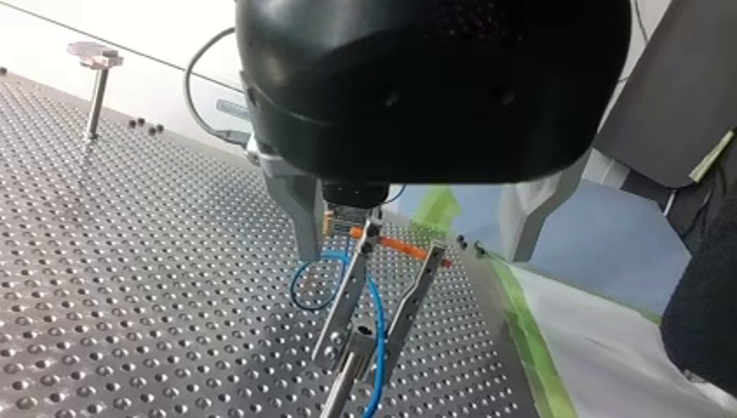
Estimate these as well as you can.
the surface at <192, 51> camera depth: 49 inches
how much farther the surface at <9, 180> is than the post at <342, 389>: 11 inches
range the surface at <148, 53> to the surface at <187, 49>: 4 inches
the surface at <187, 49> depth value: 49 inches
